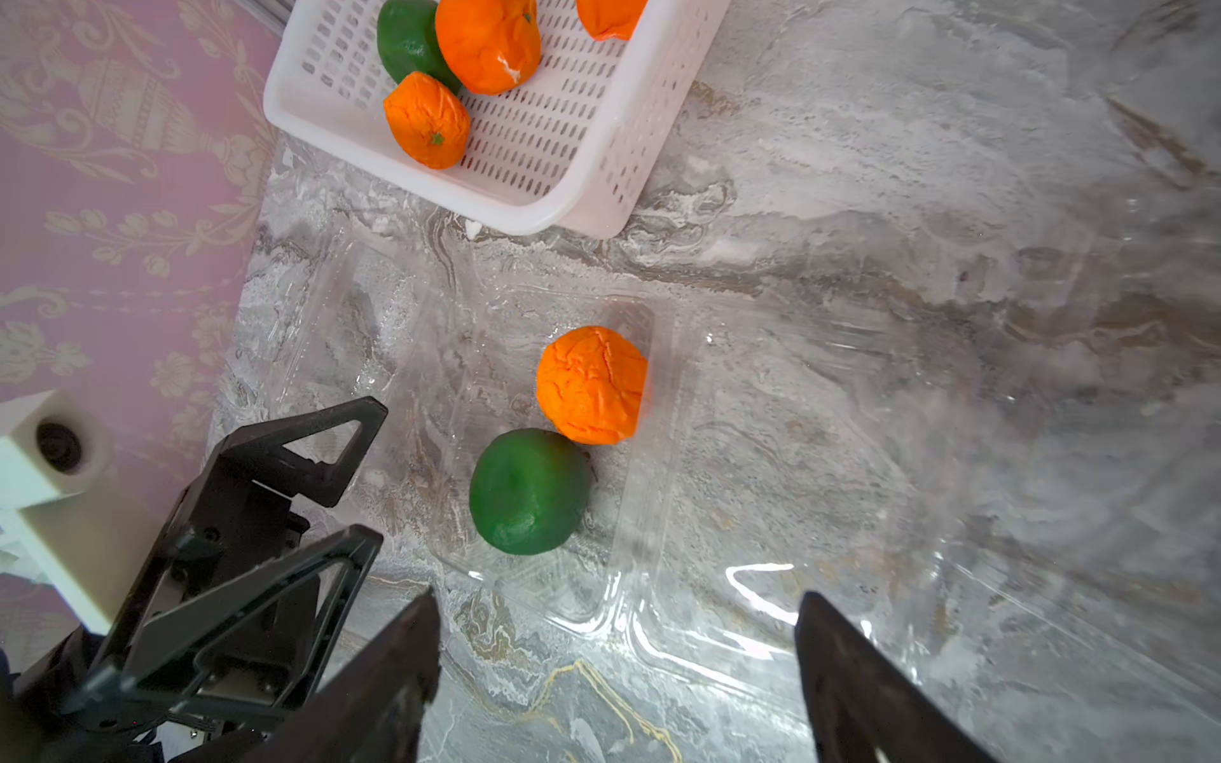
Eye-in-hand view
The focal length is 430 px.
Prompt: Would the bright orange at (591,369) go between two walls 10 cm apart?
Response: Yes.

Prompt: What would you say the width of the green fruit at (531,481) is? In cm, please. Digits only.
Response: 7.0

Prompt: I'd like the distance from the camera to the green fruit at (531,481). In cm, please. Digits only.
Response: 23.7

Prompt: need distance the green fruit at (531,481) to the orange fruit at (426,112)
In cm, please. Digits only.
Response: 28.8

